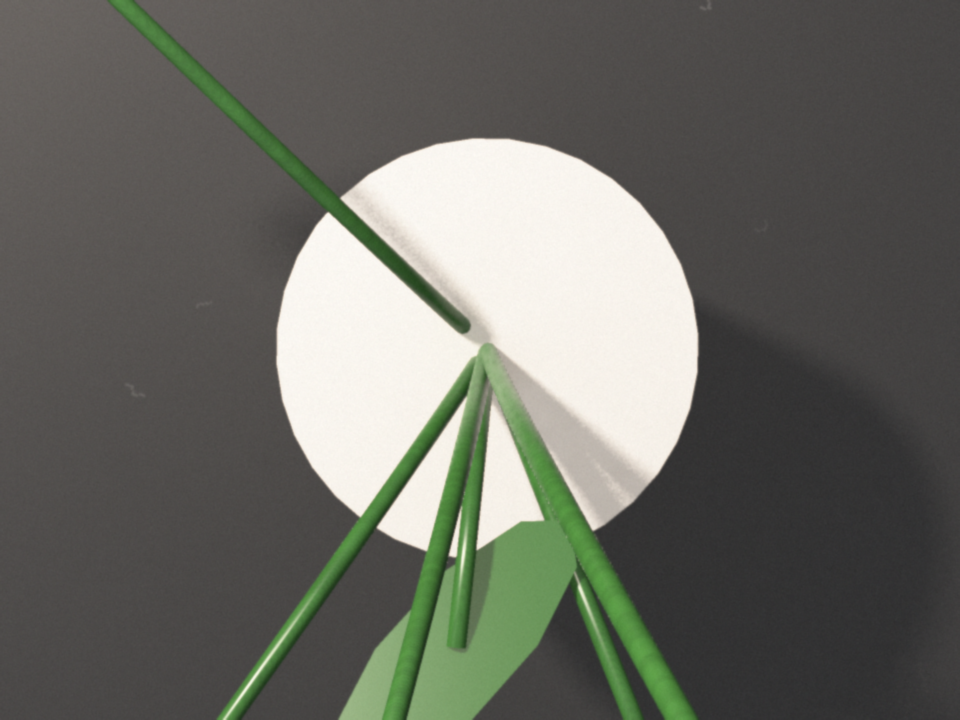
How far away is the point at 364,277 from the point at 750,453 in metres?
0.134

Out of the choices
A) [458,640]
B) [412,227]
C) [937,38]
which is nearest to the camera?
[458,640]

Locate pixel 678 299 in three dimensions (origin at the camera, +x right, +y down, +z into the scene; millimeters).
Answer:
(44, -13, 598)

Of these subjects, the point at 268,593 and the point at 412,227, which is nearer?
the point at 412,227

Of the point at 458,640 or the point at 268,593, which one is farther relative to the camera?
the point at 268,593

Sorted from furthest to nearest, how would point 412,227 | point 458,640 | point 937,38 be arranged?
point 937,38 > point 412,227 > point 458,640

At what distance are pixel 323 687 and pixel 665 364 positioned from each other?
0.472 ft

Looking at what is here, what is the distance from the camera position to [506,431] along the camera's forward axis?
23.57 inches

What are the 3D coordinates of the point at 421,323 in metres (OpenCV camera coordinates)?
(-0.013, -0.008, 0.598)

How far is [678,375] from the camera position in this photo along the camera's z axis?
59.8cm

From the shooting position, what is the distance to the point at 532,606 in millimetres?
543

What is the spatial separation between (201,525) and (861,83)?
201mm

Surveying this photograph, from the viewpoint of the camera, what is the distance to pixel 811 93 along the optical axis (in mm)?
680

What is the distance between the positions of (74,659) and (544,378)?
0.162 m

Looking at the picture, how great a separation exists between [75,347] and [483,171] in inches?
5.48

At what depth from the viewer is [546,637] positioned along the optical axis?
2.245 ft

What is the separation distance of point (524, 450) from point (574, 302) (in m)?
0.156

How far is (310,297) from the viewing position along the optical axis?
59.8 centimetres

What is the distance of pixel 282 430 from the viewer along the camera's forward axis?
0.683 m

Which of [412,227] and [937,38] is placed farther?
[937,38]

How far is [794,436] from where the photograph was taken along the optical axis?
2.240 feet

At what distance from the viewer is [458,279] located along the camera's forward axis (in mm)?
598

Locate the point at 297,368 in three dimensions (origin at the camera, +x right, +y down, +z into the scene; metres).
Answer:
(-0.040, 0.002, 0.598)
